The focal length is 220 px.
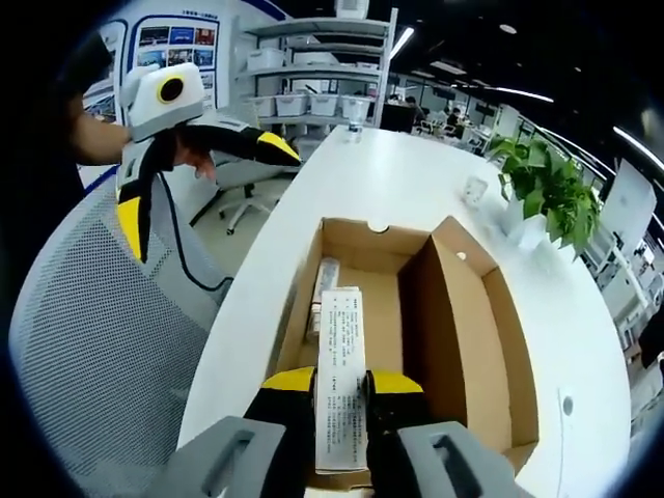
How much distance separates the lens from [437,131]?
4155mm

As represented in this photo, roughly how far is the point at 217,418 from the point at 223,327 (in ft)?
0.403

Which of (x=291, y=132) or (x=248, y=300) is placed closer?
(x=248, y=300)

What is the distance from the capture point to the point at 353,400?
9.9cm

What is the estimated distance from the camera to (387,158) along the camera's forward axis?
781 millimetres

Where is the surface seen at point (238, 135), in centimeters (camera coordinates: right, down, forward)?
(-9.6, -12.2, 16.1)

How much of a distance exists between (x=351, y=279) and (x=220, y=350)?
0.693ft

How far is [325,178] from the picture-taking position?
575 mm

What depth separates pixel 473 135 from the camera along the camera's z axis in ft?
12.712

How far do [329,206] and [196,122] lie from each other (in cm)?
34.7

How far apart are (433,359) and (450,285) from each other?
0.275ft

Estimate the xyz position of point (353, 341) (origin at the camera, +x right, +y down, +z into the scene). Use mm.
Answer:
(7, 44, 123)

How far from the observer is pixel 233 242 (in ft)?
4.931

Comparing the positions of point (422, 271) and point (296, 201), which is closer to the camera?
point (422, 271)

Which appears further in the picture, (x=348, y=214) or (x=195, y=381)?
(x=348, y=214)

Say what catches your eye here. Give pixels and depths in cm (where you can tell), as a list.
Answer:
- slim white carton (340,363): 11.4 cm
- mesh chair (93,353)
- open shoe box (415,342): 25.6 cm
- lid (457,322): 18.9 cm

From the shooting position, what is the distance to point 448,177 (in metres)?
0.733

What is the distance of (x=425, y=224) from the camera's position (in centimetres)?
46.5
